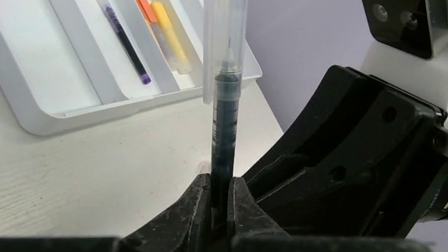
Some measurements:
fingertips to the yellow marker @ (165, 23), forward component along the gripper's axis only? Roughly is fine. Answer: 0.38 m
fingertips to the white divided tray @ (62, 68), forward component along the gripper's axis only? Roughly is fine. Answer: 0.21 m
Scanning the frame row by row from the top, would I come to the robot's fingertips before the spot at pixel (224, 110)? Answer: no
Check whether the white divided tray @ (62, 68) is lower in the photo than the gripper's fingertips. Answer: no
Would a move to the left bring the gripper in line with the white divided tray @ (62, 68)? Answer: yes
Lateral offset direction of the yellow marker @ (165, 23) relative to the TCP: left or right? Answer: left
